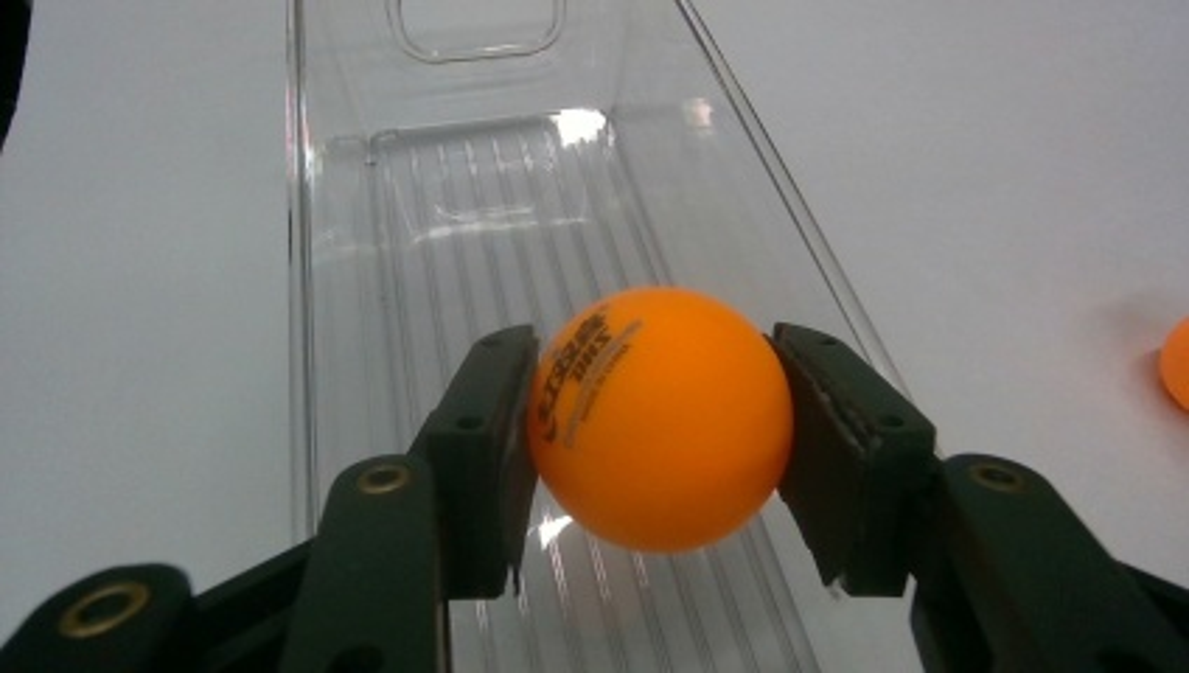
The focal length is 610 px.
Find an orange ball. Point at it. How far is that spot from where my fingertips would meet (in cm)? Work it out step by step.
Where the fingertips would meet: pixel (646, 377), depth ≈ 11.4 cm
Orange ball: pixel (657, 393), depth ≈ 7.4 cm
Forward = object depth - fingertip depth = 7.4 - 11.4 = -4.0 cm
Right of the fingertips ≈ -0.2 cm
Down from the fingertips ≈ 0.0 cm
Straight-line distance = √(forward² + right² + down²) = √((-4.0)² + (-0.2)² + 0.0²) = 4.0 cm
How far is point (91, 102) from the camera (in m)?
0.225
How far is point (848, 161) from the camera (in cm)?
23.8
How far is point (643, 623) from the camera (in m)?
0.151
